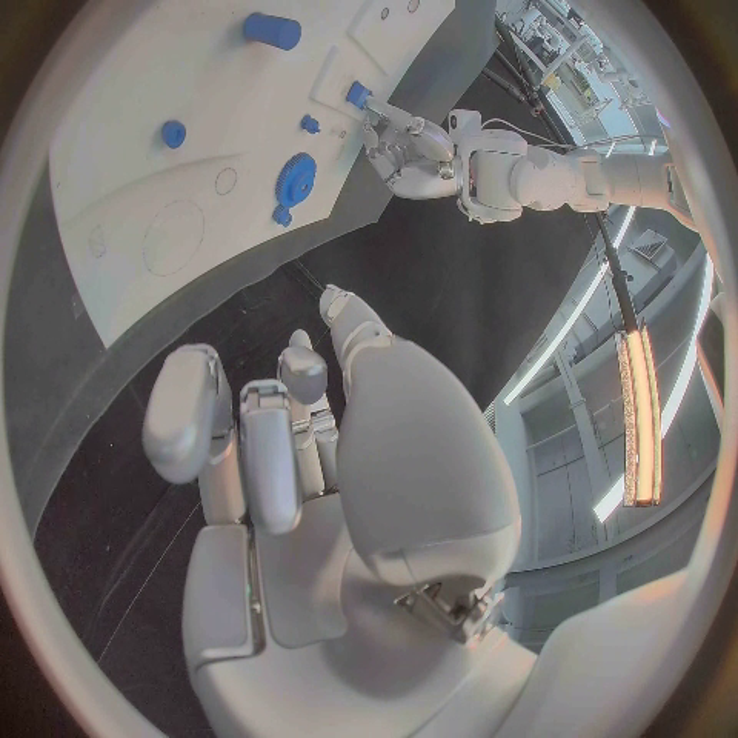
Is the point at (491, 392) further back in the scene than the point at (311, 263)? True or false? True.
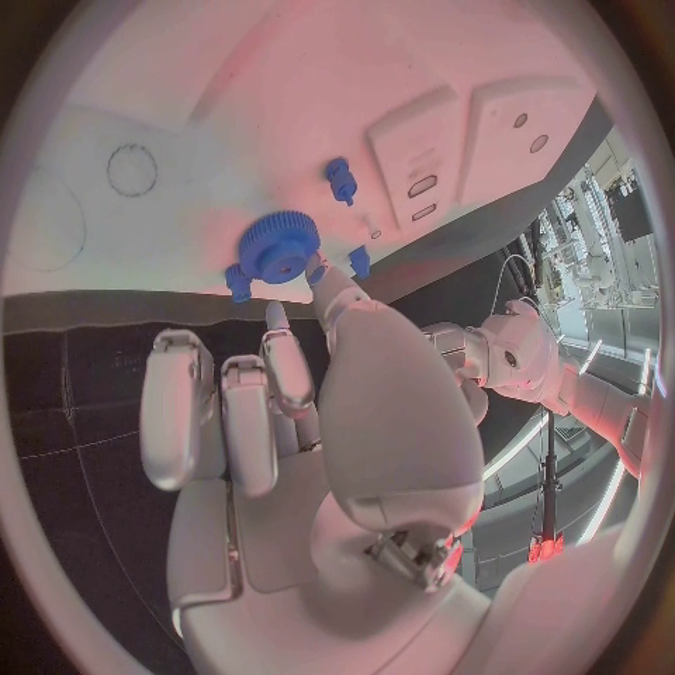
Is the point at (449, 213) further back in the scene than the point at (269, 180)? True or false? True.
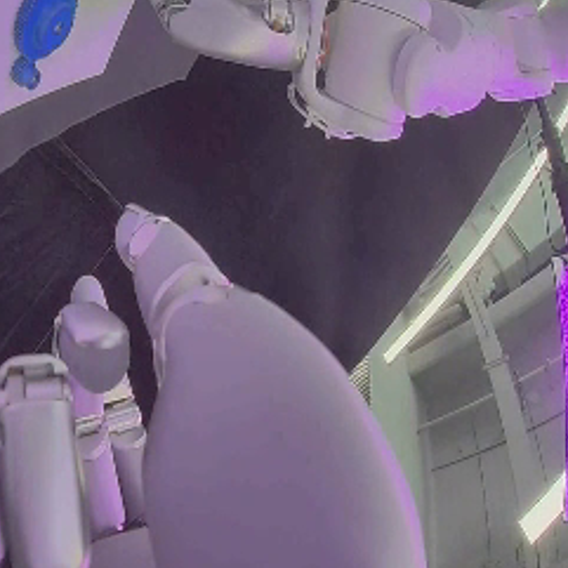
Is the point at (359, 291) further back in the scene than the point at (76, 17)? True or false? True.
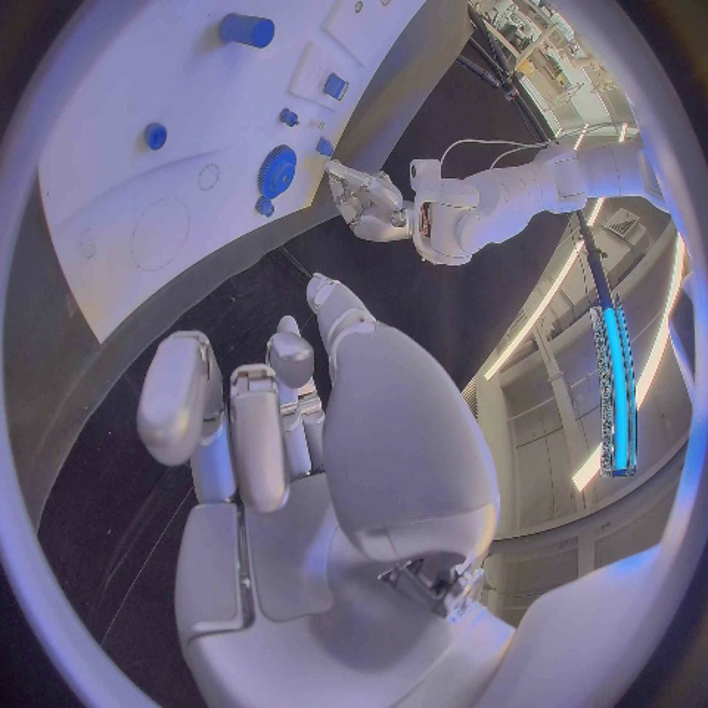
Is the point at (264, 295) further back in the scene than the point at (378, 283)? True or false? False.
